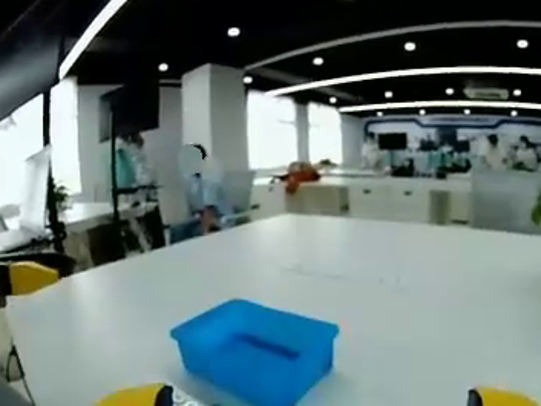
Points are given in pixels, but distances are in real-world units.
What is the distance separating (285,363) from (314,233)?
2.297 feet

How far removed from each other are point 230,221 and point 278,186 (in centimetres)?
114.4

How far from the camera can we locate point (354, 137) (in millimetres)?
5858

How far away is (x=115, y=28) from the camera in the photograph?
9.813ft

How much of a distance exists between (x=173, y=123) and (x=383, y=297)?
485.7 cm

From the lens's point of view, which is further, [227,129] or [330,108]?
[330,108]

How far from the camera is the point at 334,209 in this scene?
3.370m

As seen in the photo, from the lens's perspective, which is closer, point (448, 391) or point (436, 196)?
point (448, 391)

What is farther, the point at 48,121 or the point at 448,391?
the point at 48,121

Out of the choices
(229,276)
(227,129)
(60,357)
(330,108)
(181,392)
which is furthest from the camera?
(330,108)

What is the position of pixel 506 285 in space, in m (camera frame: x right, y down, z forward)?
(0.452, 0.153, 0.489)

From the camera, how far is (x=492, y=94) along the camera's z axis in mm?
4226

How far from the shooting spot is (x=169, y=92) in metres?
4.773

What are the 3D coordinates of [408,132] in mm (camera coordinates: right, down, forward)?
(2402, -1300, 5296)

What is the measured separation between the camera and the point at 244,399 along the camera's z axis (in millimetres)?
292

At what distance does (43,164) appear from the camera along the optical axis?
2.509 ft

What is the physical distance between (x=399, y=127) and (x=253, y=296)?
5580 mm

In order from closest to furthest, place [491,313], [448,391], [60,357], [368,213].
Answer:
[448,391], [60,357], [491,313], [368,213]

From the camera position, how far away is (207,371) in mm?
323

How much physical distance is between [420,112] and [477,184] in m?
4.273

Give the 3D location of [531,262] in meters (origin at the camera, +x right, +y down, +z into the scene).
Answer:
(0.617, 0.131, 0.580)

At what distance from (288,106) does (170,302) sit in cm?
555.6

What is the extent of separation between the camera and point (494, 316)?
39.0cm
